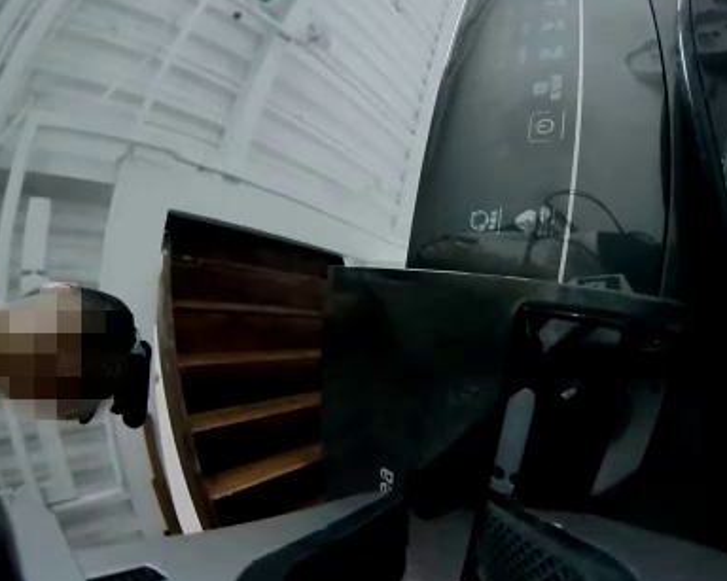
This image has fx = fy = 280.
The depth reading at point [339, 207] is 2.37 m.
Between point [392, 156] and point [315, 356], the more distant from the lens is point [392, 156].
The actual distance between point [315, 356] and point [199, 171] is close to 1.29 m.
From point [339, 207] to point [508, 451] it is 2.42 m.
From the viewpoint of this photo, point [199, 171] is 1.62 m away.
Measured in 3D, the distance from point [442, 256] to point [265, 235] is 1.99 m.
